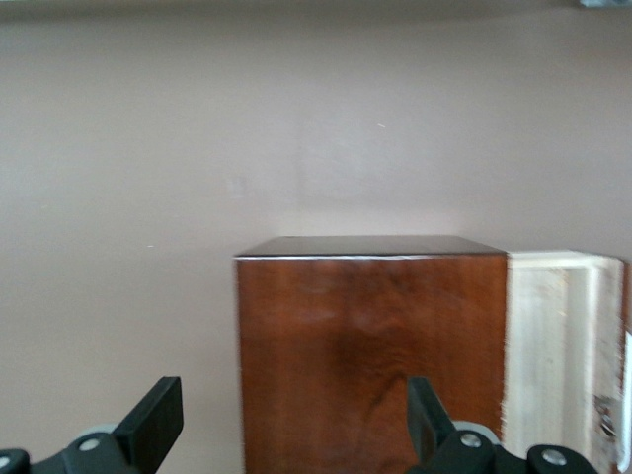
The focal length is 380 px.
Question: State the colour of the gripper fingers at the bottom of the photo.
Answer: The gripper fingers are black.

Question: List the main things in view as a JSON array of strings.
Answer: ["wooden cabinet", "open drawer", "gripper fingers", "plain background surface"]

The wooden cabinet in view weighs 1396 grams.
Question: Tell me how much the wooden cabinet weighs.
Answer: The wooden cabinet weighs 1396 grams.

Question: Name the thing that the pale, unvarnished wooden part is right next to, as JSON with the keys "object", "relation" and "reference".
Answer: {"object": "pale wooden part", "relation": "next to", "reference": "glossy brown wooden cabinet"}

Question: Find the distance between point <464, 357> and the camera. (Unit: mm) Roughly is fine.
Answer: 362

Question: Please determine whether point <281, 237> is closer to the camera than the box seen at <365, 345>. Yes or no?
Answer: No

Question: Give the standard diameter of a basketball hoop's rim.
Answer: A standard basketball rim is 18 inches (about 46 cm) in diameter.

